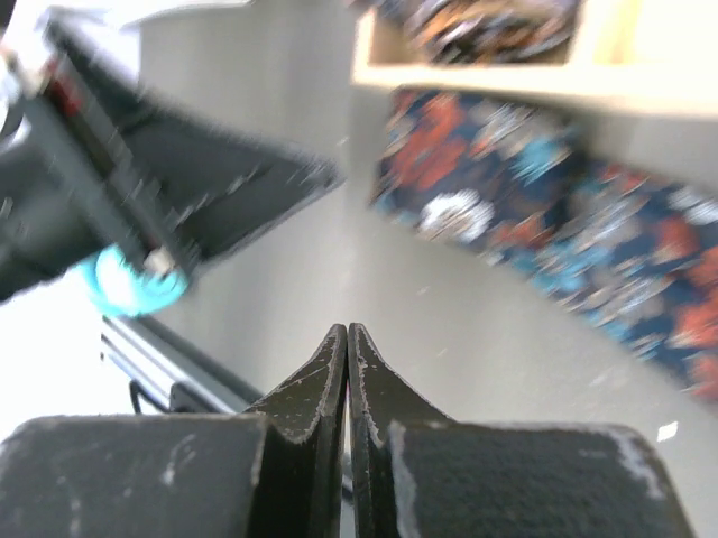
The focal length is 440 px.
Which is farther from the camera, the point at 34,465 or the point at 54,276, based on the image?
the point at 54,276

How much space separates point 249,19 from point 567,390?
363 millimetres

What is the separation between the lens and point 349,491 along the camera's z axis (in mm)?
97

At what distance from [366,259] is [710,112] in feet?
0.646

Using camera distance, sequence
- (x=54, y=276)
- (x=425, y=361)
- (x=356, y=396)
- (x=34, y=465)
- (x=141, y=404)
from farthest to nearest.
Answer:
1. (x=141, y=404)
2. (x=425, y=361)
3. (x=54, y=276)
4. (x=356, y=396)
5. (x=34, y=465)

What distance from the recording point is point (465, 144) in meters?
0.193

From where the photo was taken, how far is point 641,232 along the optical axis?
0.653 feet

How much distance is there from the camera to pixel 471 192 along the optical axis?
19.5 centimetres

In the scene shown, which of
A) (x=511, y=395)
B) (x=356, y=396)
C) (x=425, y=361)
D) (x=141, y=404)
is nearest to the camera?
(x=356, y=396)

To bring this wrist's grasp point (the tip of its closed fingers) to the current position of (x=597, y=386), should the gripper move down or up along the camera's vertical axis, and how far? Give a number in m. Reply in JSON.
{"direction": "down", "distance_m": 0.037}

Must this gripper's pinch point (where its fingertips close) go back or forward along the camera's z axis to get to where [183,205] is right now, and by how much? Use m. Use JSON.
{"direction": "forward", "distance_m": 0.031}

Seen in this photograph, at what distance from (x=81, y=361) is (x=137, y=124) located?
572 mm

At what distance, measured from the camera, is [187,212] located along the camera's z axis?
0.593 ft

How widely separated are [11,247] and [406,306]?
0.680 ft

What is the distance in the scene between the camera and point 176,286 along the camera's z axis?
1.403 ft

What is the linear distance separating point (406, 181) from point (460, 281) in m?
0.080

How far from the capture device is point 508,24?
0.572 feet

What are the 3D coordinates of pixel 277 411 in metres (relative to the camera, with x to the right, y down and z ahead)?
(-0.014, 0.024, 0.077)

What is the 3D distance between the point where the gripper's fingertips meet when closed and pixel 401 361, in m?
0.154

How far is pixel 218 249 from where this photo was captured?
0.601 ft

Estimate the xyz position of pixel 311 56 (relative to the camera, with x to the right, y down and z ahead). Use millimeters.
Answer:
(-35, -159, 321)

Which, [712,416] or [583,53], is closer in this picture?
[583,53]

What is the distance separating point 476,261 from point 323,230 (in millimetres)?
123

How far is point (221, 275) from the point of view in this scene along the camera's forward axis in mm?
418

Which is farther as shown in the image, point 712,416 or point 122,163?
point 712,416

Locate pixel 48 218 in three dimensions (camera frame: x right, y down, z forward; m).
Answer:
(-0.123, -0.022, 0.172)

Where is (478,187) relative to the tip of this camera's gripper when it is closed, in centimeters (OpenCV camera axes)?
(5.7, -5.8, 4.5)
